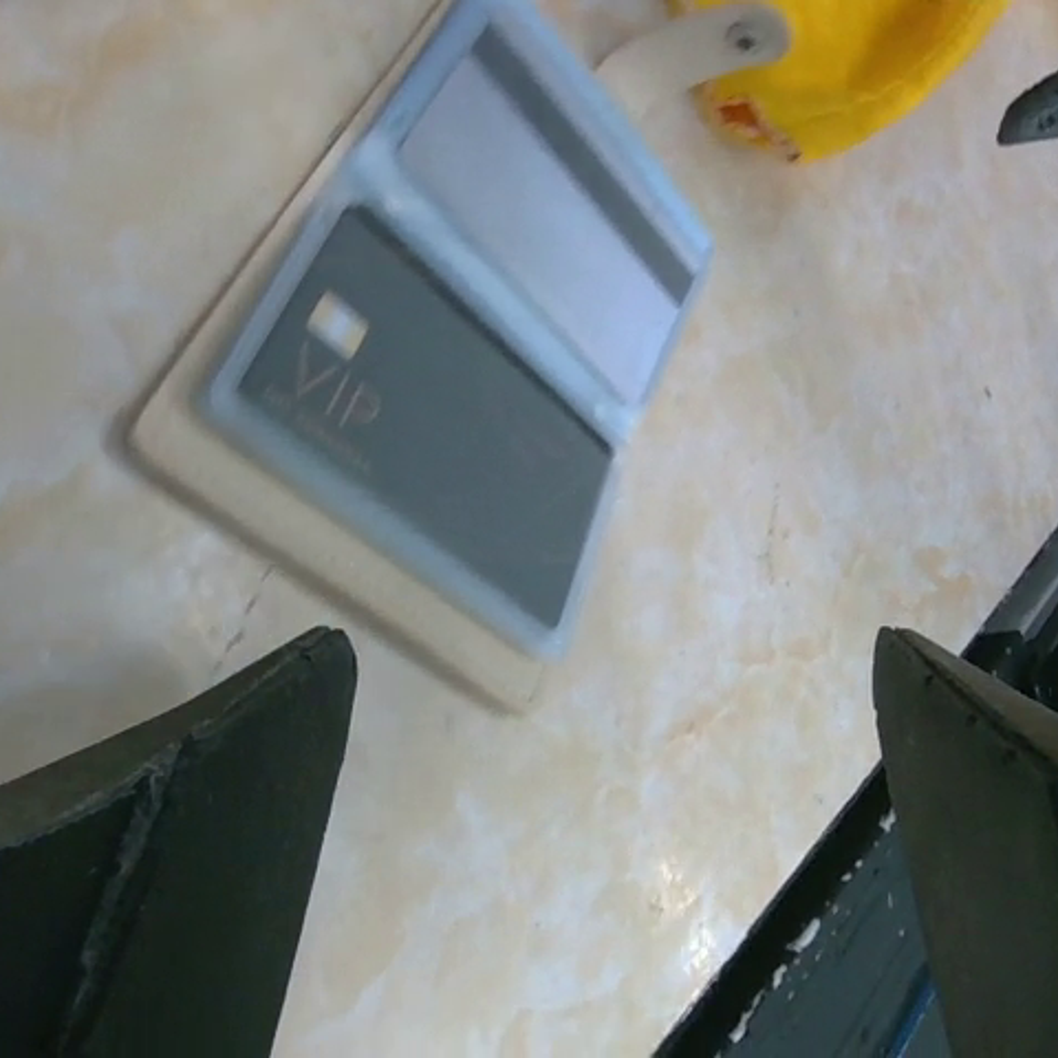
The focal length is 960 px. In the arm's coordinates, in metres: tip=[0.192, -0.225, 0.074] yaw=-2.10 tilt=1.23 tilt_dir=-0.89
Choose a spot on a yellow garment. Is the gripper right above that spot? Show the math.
Yellow garment: at (876, 54)
Where the gripper would land: (383, 670)
Offset right in the picture: about 0.187 m
Offset up in the picture: about 0.239 m
Picture right, in the arm's axes = (cos(yaw), sin(yaw)) = (cos(-2.10), sin(-2.10)) = (-0.505, -0.863)
Picture up, in the arm's axes = (-sin(yaw), cos(yaw)) = (0.863, -0.505)
Move = offset right * picture right + offset up * picture up = 0.187 * (-0.505, -0.863) + 0.239 * (0.863, -0.505) = (0.112, -0.282) m
Goal = tip + move = (0.192, -0.225) + (0.112, -0.282) = (0.304, -0.507) m
Length of the move = sqrt(0.112^2 + (-0.282)^2) = 0.303 m
Lined up (within 0.02 m)? 0.303 >= 0.02, so no
